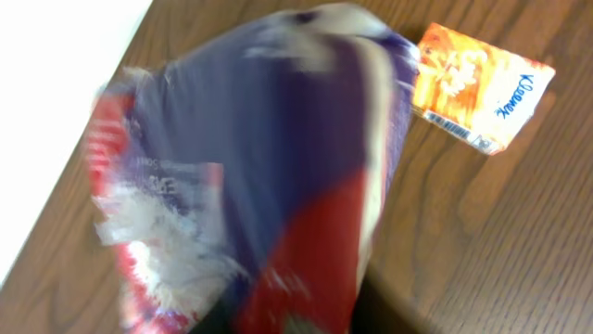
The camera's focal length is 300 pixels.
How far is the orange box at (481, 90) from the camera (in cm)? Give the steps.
Actual span ≈ 6.8 cm
Opposite edges: (421, 57), (530, 117)
Span in pixels = √((530 - 421)² + (117 - 57)²) = 124 px
Depth = focal length × actual span / span in pixels = 300 × 6.8 / 124 = 16.5 cm
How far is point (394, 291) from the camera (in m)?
0.199
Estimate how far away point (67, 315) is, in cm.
28.1
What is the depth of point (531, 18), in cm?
19.6
